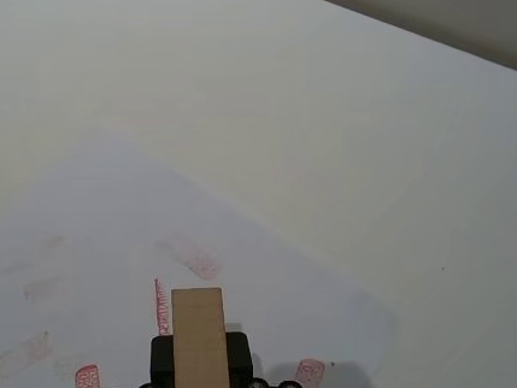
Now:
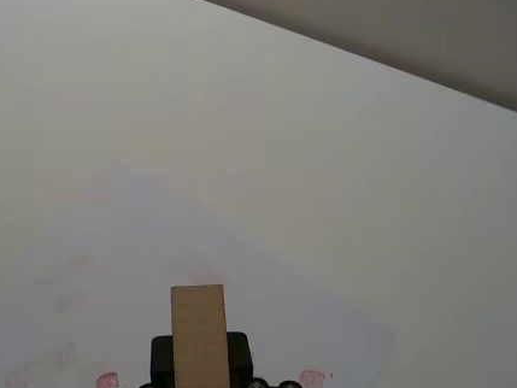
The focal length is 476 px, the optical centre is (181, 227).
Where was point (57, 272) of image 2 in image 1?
[28, 256]
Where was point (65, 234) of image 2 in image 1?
[36, 213]
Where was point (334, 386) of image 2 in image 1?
[333, 375]
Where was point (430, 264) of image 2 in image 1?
[435, 241]
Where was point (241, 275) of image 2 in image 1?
[231, 256]
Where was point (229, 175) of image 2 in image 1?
[216, 145]
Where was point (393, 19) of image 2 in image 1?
out of view
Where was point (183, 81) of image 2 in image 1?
[164, 40]
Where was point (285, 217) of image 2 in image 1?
[277, 191]
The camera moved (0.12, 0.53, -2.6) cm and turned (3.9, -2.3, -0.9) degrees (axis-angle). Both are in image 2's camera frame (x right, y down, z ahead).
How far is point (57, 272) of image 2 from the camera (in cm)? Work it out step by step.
In image 1: (28, 256)
Lens distortion: small
Corrected for the turn = (28, 256) rotated by (-3.9, 2.3, 0.9) degrees = (47, 286)
Parallax in y = 286 - 272 = 14 px
Pixels from centre = 286 - 227 = 59 px
Depth = (focal length * move down - pixels from centre * move ahead) / parallax = (476 * 0.53 - 59 * (-2.6)) / 14 = (252.28 - (-153.4)) / 14 = 405.68 / 14 = 29.0 cm
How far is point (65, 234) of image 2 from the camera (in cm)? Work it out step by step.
In image 1: (36, 213)
Lens distortion: small
Corrected for the turn = (36, 213) rotated by (-3.9, 2.3, 0.9) degrees = (57, 243)
Parallax in y = 243 - 234 = 9 px, too small to triangulate
Depth ≈ 30.2 cm
